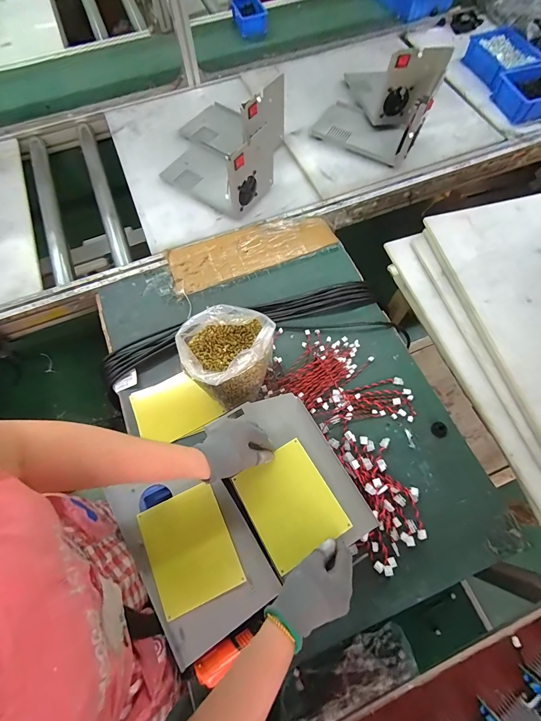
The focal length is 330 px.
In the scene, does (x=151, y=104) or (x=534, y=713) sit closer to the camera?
(x=534, y=713)

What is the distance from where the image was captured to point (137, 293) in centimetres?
77.4

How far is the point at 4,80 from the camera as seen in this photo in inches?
43.13

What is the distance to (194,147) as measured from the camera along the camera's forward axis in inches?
37.05

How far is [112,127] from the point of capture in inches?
39.22

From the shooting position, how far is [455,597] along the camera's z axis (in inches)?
33.81

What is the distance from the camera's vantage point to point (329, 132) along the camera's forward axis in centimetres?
93.5

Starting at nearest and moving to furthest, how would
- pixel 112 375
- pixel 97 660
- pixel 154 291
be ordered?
pixel 97 660, pixel 112 375, pixel 154 291

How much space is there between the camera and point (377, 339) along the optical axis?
2.365ft

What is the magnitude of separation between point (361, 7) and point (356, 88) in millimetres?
546

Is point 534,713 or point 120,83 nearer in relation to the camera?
point 534,713

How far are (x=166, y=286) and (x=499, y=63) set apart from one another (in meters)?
1.233

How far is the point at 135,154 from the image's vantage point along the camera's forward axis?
961mm

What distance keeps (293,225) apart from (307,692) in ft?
3.729

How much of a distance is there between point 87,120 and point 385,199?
37.17 inches

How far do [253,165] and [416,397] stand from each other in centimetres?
62.6

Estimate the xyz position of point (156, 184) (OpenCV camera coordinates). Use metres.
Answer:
(-0.314, -0.483, 0.905)

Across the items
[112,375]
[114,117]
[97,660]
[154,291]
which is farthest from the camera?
[114,117]

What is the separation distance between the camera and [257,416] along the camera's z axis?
0.582 metres

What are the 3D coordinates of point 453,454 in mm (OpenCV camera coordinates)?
(345, 178, 620)

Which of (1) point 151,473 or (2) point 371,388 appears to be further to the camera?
(2) point 371,388

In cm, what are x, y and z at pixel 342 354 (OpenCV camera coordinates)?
(15.3, -1.3, 69.8)

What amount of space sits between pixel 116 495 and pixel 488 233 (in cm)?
86.8
